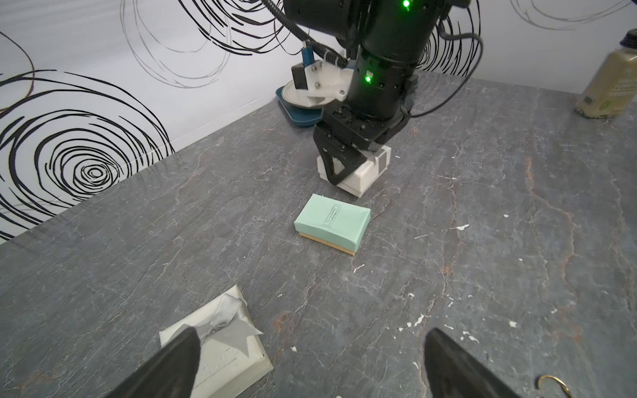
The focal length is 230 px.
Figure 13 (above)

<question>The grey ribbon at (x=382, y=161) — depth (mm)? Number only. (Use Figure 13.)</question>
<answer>324</answer>
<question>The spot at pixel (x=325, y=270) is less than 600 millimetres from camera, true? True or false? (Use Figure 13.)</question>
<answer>True.</answer>
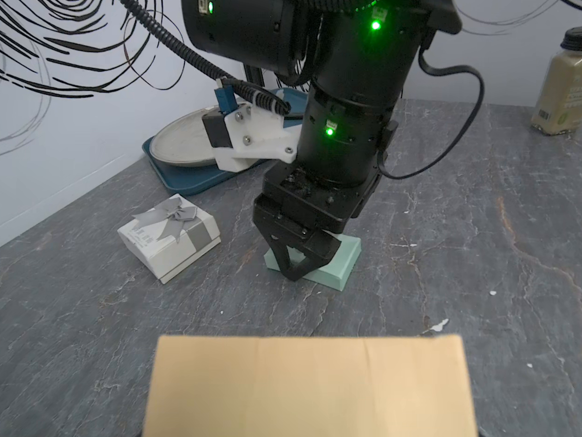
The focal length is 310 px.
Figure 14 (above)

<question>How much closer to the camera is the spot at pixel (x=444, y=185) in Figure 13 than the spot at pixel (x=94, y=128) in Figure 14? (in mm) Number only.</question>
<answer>197</answer>
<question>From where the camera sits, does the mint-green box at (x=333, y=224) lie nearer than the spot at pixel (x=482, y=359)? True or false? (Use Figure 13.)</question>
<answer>False.</answer>
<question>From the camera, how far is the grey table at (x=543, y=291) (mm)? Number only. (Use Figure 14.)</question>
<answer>236</answer>
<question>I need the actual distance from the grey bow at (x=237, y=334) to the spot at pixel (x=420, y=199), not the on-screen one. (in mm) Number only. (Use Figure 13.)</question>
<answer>267</answer>
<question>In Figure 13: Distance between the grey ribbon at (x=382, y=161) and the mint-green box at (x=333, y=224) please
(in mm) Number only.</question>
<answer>116</answer>
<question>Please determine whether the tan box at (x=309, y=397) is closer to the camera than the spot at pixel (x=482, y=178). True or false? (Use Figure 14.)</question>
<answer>True.</answer>
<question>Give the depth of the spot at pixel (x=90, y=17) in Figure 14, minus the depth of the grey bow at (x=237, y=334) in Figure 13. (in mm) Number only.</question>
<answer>310</answer>
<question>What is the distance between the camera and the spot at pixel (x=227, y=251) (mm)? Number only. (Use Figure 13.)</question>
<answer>302</answer>
